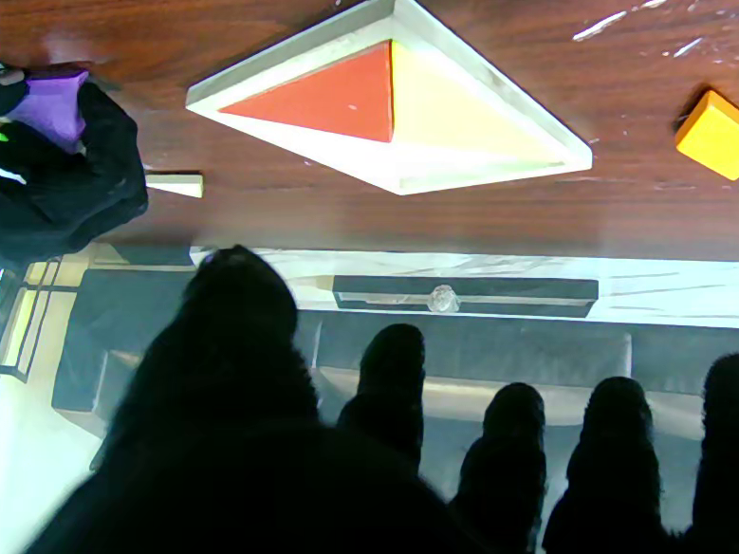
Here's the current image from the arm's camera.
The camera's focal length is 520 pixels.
what is distance of the spot at pixel (37, 441) to the camera
[1] 85 centimeters [2] 20 centimeters [3] 52 centimeters [4] 32 centimeters
[1]
Need depth of the spot at pixel (16, 43) from the camera.
[1] 27 centimeters [2] 56 centimeters
[1]
Less than 32 centimeters between the lens and the spot at pixel (287, 45)?
[1] Yes [2] No
[1]
Which of these two is further from the camera: the spot at pixel (563, 18), the spot at pixel (695, 156)?
[1] the spot at pixel (695, 156) [2] the spot at pixel (563, 18)
[1]
